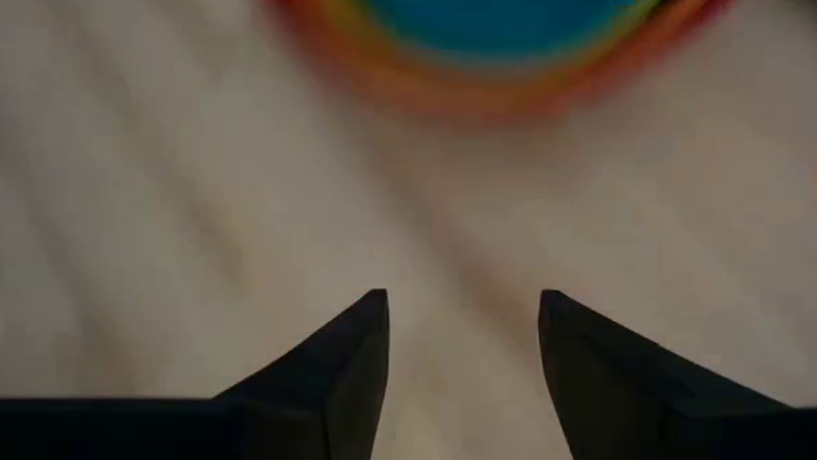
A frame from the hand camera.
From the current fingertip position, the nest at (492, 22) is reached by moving 2.9 centimetres to the right, 7.8 centimetres up and 16.6 centimetres forward.
